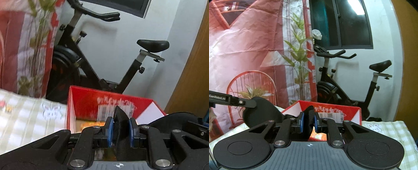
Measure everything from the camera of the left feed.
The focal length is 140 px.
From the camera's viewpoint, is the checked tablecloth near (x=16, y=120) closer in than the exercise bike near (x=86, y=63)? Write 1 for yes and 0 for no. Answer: 1
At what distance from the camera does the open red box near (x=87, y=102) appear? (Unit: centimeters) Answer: Around 46.4 centimeters
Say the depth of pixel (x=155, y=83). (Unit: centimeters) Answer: Around 125.9 centimeters
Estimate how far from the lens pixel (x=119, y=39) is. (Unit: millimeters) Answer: Around 1275 millimeters
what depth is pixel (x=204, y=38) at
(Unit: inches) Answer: Around 25.2 inches
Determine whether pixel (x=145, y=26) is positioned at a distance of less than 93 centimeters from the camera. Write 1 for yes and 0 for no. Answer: 0
